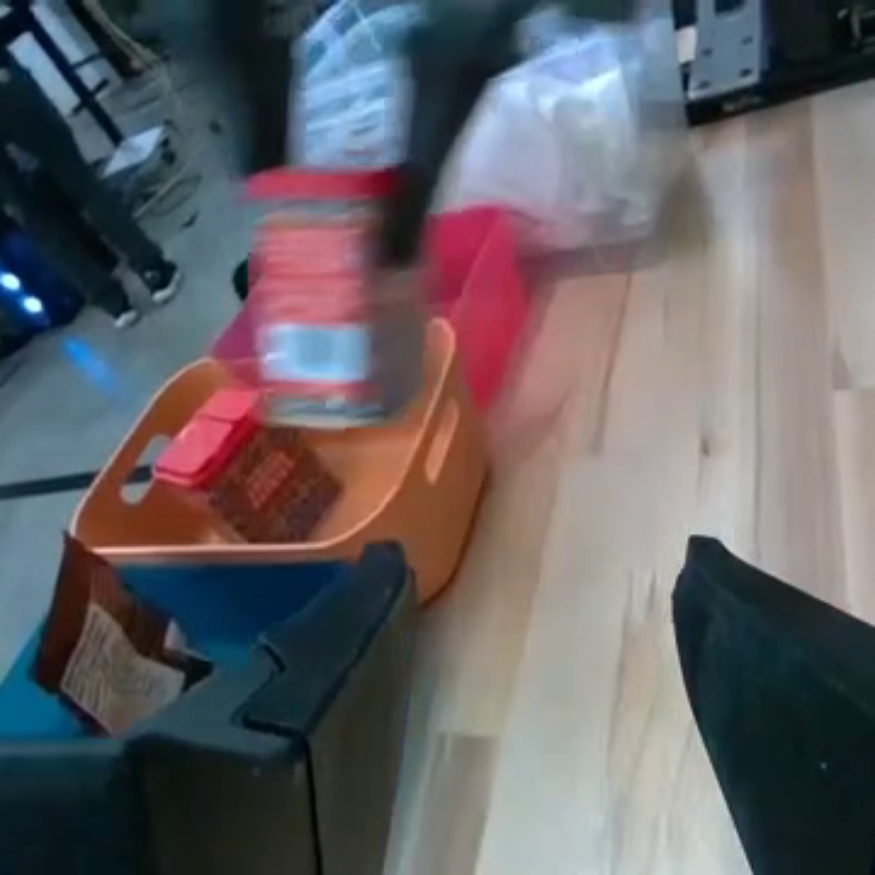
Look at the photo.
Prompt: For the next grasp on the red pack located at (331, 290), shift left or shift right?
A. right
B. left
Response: B

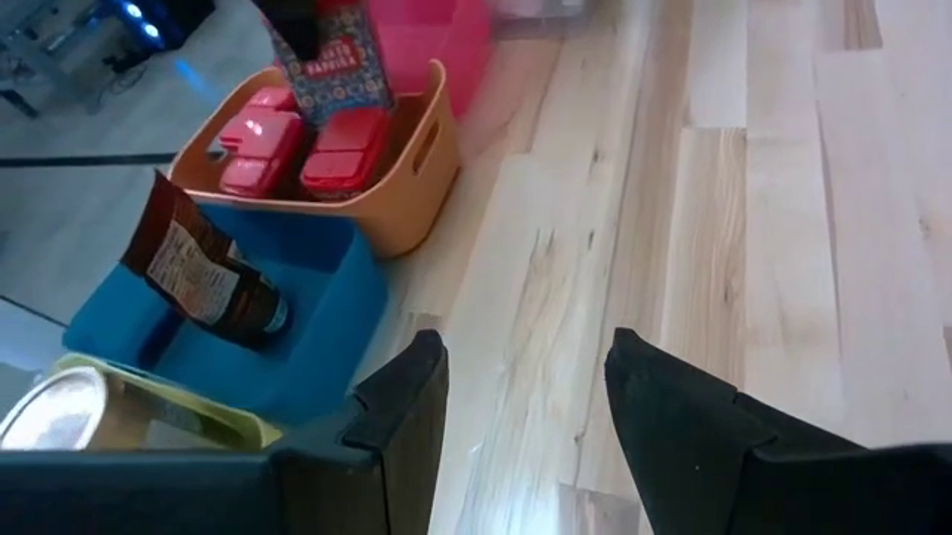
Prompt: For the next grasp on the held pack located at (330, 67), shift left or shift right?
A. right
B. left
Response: B

